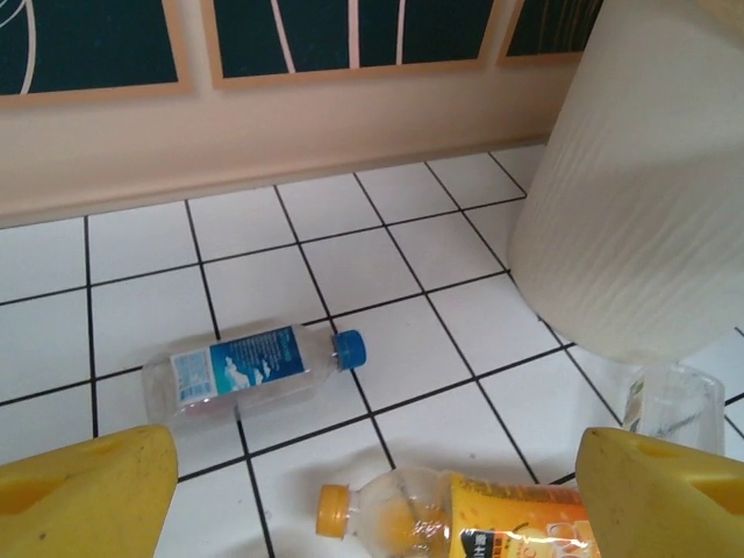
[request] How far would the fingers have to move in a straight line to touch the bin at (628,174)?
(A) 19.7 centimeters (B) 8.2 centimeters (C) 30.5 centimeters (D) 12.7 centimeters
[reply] C
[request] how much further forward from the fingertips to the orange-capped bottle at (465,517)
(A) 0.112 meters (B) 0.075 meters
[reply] A
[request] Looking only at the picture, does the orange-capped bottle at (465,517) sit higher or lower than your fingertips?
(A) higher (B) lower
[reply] B
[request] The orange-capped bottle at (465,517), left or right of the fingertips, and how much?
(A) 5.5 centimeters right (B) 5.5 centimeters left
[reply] A
